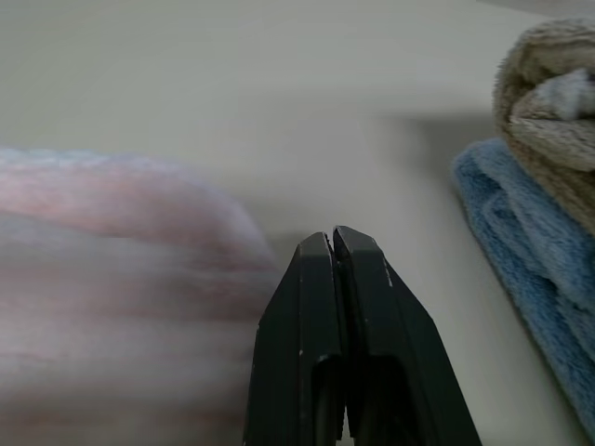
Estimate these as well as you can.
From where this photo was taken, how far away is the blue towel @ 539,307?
12.1 centimetres
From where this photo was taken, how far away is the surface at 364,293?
6.6 centimetres
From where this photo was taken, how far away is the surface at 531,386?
10.6 centimetres
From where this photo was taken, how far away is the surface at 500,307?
12.5 centimetres
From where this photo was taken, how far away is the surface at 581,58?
10.2 centimetres
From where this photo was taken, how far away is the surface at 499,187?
14.0 centimetres
